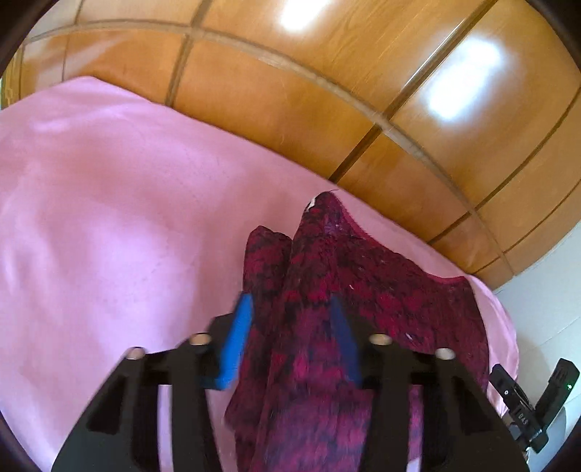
| closest between the point at (x=366, y=141) and the point at (x=130, y=232) | the point at (x=130, y=232) |
| the point at (x=133, y=262) observed depth | 151 mm |
| distance from camera to the point at (x=163, y=74) | 283 mm |
